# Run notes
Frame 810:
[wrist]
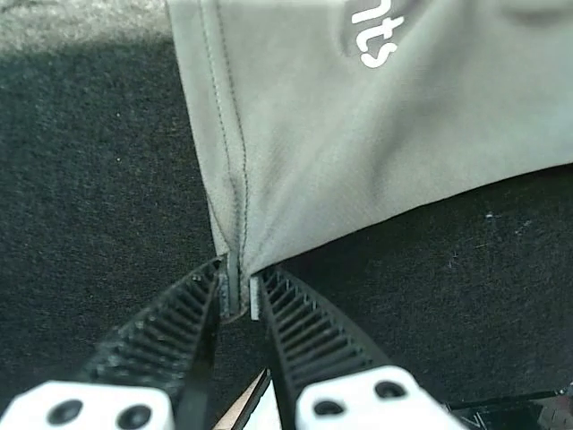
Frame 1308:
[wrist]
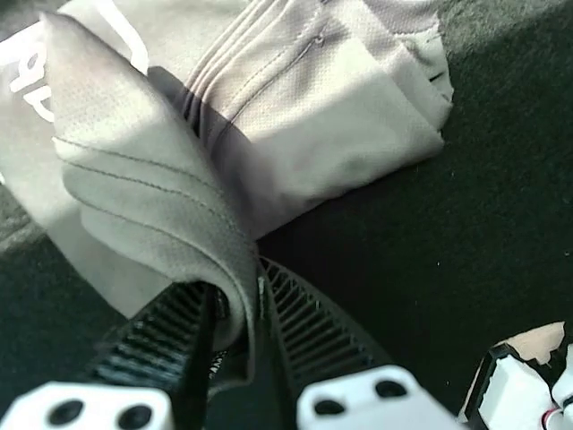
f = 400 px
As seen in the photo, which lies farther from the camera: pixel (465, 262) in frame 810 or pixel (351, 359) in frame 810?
Pixel (465, 262) in frame 810
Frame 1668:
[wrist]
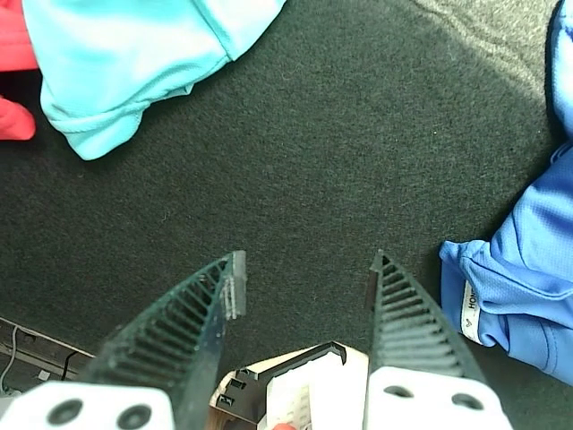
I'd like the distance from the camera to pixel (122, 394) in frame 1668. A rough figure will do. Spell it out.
Seventy-three millimetres
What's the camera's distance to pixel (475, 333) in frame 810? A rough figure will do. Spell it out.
Two hundred twenty-three millimetres
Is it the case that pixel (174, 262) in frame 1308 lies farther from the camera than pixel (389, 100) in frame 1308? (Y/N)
N
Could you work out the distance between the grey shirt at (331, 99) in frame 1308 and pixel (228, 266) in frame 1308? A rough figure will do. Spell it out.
One hundred two millimetres
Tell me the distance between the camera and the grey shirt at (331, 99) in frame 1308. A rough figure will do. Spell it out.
One hundred ninety-five millimetres
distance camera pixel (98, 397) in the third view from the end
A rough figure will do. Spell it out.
Seventy-five millimetres
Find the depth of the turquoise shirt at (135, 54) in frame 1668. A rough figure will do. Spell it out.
Two hundred millimetres
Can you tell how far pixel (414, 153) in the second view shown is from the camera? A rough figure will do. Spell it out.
Two hundred six millimetres
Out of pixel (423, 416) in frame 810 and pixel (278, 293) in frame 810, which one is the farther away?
Pixel (278, 293) in frame 810
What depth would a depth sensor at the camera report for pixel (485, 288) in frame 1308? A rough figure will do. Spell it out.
Two hundred thirty-one millimetres
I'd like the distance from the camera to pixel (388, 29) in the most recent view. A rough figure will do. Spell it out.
Two hundred eighteen millimetres
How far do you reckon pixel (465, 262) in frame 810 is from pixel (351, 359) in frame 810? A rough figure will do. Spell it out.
One hundred thirty-nine millimetres
